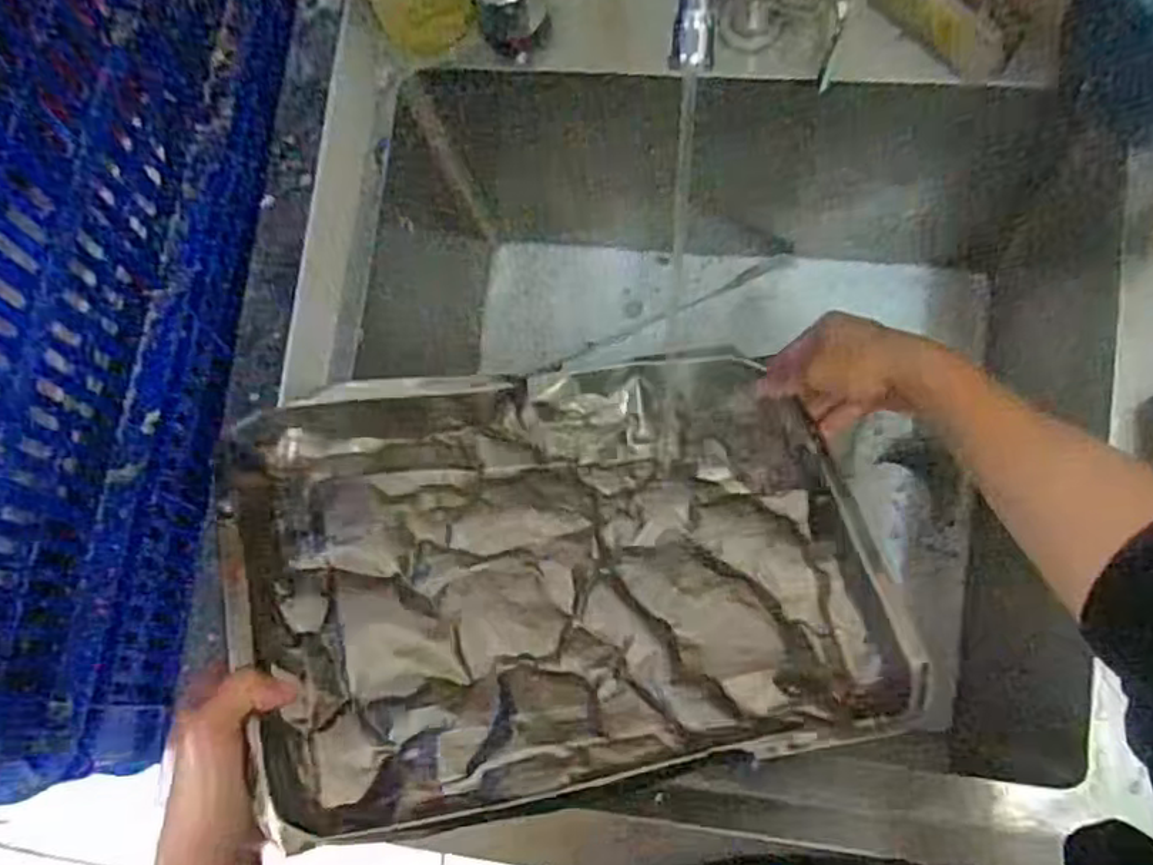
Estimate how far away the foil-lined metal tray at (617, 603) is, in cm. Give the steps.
Edge pixels: (231, 651), (865, 524)
Actual size ≈ 39.5 cm
Apparent size = √((865 - 231)² + (651 - 524)²) = 647 px
Focal length ≈ 840 px
Distance = focal length × actual size / apparent size = 840 × 39.5 / 647 = 51.3 cm
